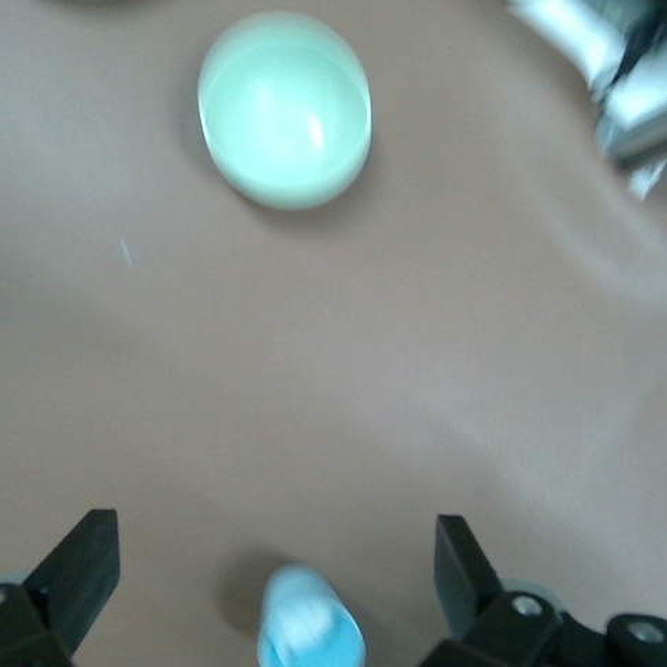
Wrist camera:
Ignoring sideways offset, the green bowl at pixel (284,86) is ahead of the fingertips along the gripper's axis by 31.6 centimetres.
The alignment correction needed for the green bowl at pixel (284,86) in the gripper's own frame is 1.4 centimetres to the left and 25.1 centimetres up.
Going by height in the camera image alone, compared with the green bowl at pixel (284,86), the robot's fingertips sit lower.
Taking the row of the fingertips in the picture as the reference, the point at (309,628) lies below it.
